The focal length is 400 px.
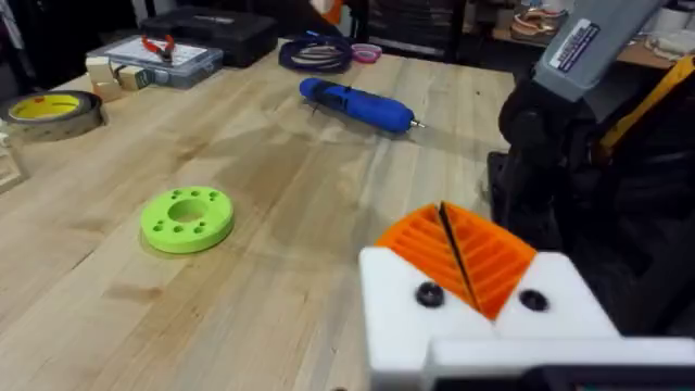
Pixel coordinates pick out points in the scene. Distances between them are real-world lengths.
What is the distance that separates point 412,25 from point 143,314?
1.56 m

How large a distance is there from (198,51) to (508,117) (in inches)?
22.77

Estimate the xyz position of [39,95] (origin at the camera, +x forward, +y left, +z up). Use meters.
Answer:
(0.572, 0.441, 0.151)

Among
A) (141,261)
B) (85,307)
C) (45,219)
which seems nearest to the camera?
(85,307)

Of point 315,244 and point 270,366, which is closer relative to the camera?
point 270,366

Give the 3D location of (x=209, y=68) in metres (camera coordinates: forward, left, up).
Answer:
(0.716, 0.245, 0.236)

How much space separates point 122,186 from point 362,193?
27.9 centimetres

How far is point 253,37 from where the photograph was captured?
0.78 metres

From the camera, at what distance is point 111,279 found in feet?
1.15

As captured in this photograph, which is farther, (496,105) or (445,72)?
(445,72)

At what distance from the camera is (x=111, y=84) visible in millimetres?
610

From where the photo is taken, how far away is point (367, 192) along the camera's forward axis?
18.99 inches

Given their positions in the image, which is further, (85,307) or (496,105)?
(496,105)

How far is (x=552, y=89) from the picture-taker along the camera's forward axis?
0.36 meters

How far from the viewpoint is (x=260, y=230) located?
0.41 meters

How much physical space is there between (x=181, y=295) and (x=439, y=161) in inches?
14.64

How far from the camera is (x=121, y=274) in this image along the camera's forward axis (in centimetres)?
35.6

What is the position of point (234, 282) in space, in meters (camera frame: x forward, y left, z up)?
(0.358, 0.100, -0.076)

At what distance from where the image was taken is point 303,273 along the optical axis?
14.70 inches

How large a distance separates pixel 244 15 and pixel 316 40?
161mm

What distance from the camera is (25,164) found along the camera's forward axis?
475mm

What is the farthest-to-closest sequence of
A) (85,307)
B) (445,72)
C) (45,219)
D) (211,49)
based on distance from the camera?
(445,72)
(211,49)
(45,219)
(85,307)

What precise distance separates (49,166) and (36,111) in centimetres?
12.9
